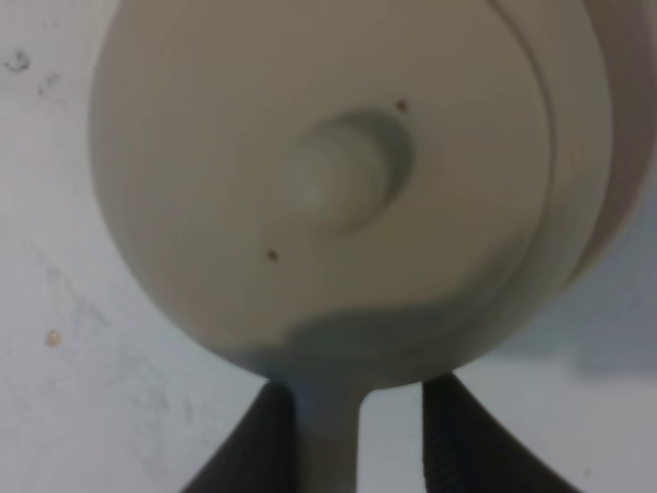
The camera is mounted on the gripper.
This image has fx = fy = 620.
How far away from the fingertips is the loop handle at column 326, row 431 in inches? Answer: ~0.5 inches
